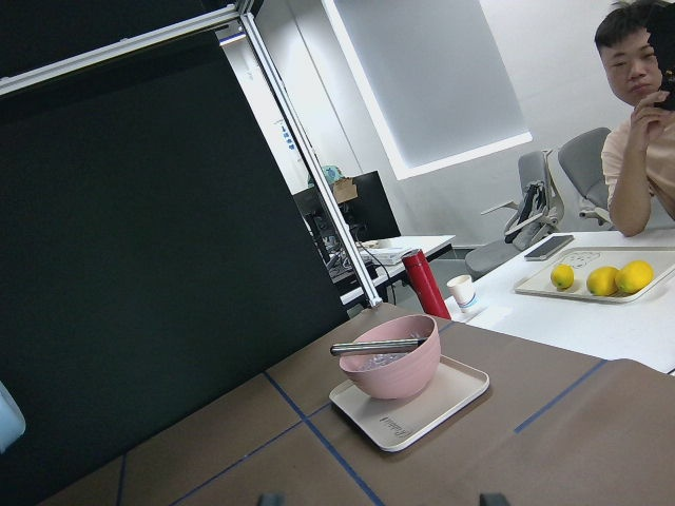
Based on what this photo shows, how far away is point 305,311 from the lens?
1.441m

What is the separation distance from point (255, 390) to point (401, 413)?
53.7 centimetres

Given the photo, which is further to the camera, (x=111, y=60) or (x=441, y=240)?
(x=441, y=240)

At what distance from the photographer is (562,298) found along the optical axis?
121.7 cm

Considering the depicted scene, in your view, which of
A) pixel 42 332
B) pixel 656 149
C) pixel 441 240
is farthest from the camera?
pixel 441 240

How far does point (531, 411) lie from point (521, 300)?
64.6 cm

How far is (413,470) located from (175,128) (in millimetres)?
1036

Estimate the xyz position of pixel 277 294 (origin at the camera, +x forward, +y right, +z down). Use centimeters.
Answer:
(141.0, -17.6, 12.5)

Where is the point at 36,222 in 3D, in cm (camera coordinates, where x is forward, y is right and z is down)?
(117.6, -73.1, -6.9)

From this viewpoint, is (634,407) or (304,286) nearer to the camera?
(634,407)

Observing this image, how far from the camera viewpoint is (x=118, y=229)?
4.089 ft

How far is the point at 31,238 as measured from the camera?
1.171m

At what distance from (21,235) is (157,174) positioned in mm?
348

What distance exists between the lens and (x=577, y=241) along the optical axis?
60.05 inches

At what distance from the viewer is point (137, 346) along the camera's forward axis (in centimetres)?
126.1

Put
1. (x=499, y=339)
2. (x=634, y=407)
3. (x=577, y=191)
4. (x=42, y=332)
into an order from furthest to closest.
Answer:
(x=577, y=191), (x=42, y=332), (x=499, y=339), (x=634, y=407)

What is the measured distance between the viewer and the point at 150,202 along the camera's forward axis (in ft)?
4.187

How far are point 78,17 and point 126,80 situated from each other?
0.582 feet

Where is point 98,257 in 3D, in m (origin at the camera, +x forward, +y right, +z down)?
(1.227, -0.605, 0.016)

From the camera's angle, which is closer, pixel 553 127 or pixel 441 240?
pixel 441 240

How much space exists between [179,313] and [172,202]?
0.296m

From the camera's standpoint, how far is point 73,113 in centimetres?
120.6

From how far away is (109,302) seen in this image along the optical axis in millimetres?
1236
